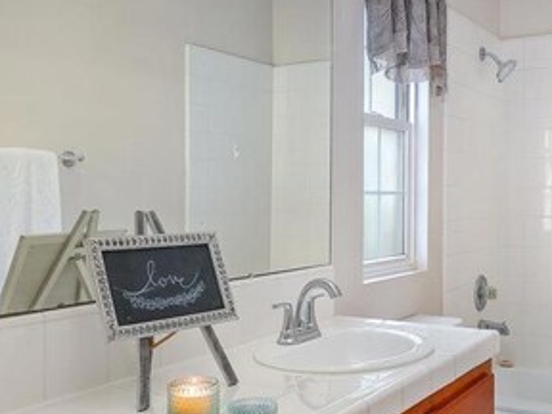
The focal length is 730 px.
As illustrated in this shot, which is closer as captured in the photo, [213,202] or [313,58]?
[213,202]

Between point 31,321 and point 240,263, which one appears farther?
point 240,263

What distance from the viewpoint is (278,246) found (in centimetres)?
207

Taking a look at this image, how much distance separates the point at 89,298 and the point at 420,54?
1.60 m

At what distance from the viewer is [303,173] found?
2199mm

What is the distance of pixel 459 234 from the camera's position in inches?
123

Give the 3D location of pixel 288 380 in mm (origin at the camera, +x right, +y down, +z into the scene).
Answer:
(26, 356, 1463)

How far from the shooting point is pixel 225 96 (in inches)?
75.2

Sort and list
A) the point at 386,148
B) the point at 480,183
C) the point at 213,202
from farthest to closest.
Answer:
1. the point at 480,183
2. the point at 386,148
3. the point at 213,202

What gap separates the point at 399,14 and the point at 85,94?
135 centimetres

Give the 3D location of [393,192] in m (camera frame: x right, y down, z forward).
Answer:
(0.46, -0.05, 2.78)

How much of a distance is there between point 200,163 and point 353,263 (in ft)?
2.56

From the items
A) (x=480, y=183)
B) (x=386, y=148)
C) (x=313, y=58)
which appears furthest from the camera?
(x=480, y=183)

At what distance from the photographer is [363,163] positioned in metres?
2.50

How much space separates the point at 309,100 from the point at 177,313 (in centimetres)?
102

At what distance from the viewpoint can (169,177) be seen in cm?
171

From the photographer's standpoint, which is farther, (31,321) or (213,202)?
(213,202)

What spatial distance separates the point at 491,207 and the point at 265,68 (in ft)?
6.00

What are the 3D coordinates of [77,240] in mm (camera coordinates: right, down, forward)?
(-387, 69, 1462)

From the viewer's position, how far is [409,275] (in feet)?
8.88

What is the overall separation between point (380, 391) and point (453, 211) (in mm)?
1867

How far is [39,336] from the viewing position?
135cm

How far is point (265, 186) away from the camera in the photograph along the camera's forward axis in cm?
204
